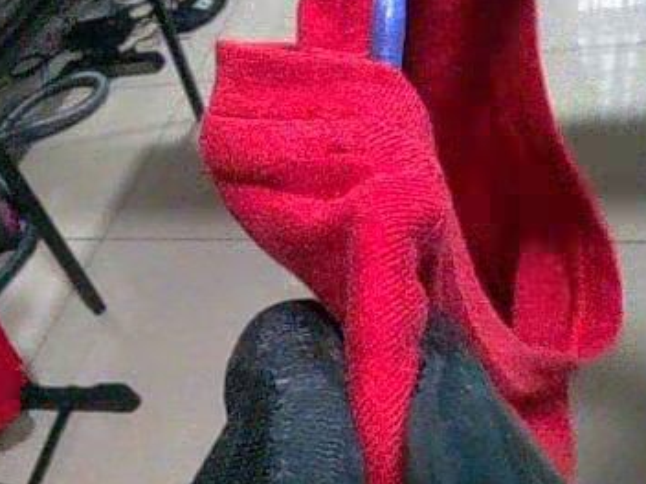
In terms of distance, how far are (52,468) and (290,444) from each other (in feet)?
3.801

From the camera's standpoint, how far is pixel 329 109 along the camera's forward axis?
3.56 inches

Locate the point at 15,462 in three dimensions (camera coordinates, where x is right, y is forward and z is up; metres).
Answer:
(-0.473, 1.113, -0.342)

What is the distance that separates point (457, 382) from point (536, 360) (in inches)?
2.10

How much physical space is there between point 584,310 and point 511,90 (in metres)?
0.049

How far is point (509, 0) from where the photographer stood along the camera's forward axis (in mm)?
159

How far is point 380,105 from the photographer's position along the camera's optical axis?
0.291ft

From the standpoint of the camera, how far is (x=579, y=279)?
16.1 centimetres

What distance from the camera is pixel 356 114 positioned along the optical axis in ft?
0.290

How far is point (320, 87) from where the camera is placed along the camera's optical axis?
92 mm

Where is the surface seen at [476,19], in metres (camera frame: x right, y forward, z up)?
(0.032, 0.163, 0.047)

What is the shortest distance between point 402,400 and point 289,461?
0.013 m

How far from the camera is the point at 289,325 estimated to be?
0.079m

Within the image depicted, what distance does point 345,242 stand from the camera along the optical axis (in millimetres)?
79

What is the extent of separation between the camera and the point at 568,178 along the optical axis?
161mm

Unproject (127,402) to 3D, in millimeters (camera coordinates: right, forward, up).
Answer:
(-300, 1125, -248)
